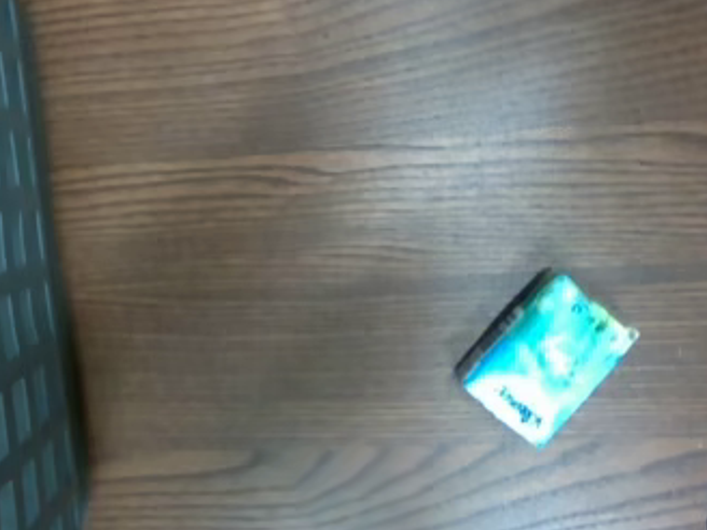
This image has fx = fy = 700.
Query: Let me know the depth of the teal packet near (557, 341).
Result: Maybe 33.5 centimetres.
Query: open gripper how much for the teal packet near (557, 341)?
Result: About 7.2 centimetres across.
